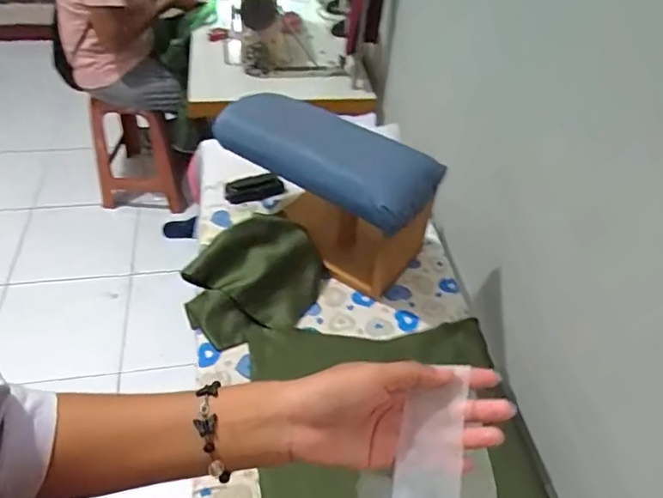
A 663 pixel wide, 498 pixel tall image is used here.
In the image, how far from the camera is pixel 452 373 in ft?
1.243

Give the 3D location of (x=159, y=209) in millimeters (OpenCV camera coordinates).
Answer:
(-625, -142, 1874)

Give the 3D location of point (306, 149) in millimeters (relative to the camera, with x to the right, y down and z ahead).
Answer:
(-37, -143, 746)

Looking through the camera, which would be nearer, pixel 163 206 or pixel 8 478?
pixel 8 478

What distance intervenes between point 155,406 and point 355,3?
108.8 cm

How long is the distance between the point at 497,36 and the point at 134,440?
49.47 inches

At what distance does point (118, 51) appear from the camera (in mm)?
1530

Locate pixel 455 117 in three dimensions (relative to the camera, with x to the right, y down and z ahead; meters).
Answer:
(0.352, -0.374, 1.463)

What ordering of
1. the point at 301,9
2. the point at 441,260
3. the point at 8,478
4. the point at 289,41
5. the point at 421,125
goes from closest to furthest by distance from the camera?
1. the point at 8,478
2. the point at 441,260
3. the point at 421,125
4. the point at 289,41
5. the point at 301,9

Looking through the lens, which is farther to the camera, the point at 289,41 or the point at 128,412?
the point at 289,41

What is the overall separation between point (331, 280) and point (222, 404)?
46.5 cm

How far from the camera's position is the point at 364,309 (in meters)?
0.780

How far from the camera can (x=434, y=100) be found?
142.1cm

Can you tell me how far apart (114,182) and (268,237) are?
1317mm

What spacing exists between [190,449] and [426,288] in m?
0.524

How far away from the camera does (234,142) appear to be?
2.471ft

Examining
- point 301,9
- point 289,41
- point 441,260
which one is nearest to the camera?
point 441,260

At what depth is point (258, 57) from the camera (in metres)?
1.357

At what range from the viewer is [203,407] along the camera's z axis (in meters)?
0.361

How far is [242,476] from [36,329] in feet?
4.318

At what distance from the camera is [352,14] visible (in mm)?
1190

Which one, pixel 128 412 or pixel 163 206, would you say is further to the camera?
pixel 163 206

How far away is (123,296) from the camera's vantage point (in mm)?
1672
